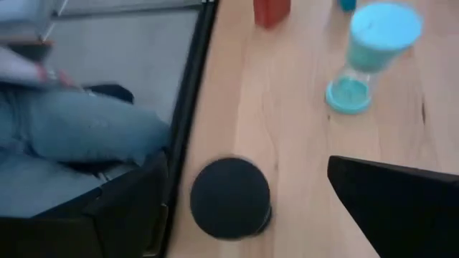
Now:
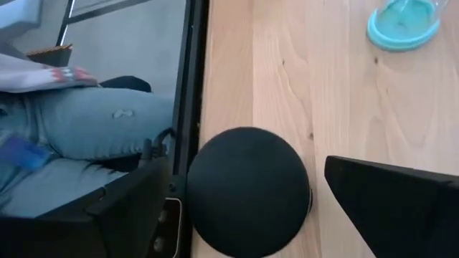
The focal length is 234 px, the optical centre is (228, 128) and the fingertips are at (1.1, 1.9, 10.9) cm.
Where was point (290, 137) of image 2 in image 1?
[261, 167]
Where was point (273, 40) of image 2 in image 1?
[257, 87]
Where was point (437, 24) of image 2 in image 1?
[369, 100]
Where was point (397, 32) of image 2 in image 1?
[344, 101]
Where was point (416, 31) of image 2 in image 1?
[356, 103]
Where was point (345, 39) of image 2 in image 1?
[309, 97]
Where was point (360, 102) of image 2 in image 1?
[314, 146]
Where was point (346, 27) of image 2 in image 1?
[311, 88]
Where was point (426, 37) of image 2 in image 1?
[362, 108]
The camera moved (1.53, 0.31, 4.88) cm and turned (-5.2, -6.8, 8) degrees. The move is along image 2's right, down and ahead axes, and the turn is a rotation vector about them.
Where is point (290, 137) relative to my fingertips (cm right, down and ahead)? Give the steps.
In image 1: (261, 167)
Lens distortion: small
Corrected for the turn = (261, 167) rotated by (5.2, 6.8, -8) degrees = (293, 139)
Parallax in x = 293 − 290 = 3 px, too small to triangulate
Depth by eye ≈ 18.2 cm
Right of the camera = (x − centre x) × depth ÷ focal length = (290 − 228) × 18.2 ÷ 234 = 4.8 cm
Down from the camera = (y − centre y) × depth ÷ focal length = (137 − 128) × 18.2 ÷ 234 = 0.7 cm
Offset = (right, down, depth) − fingertips = (4.8, 0.7, 18.2) − (1.1, 1.9, 10.9) = (3.7, -1.2, 7.3) cm
Would closing now pinch that exact spot? no
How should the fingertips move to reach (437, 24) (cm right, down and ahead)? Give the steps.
In image 1: (369, 100)
Lens distortion: small
Corrected for the turn = (369, 100) rotated by (5.2, 6.8, -8) degrees = (406, 51)
Parallax in x = 406 − 437 = -31 px
Pixels from centre = 406 − 228 = 178 px
Depth = (focal length × move right − pixels from centre × move ahead) ÷ parallax = (234 × 1.53 − 178 × 4.88) ÷ (-31) = (358.02 − 868.64) ÷ (-31) = -510.62 ÷ (-31) = 16.5 cm
Right of the camera ≈ 14.9 cm
Down from the camera ≈ -7.4 cm
Offset = (right, down, depth) − fingertips = (14.9, -7.4, 16.5) − (1.1, 1.9, 10.9) = (13.8, -9.3, 5.6) cm
Would closing now pinch that exact spot? no
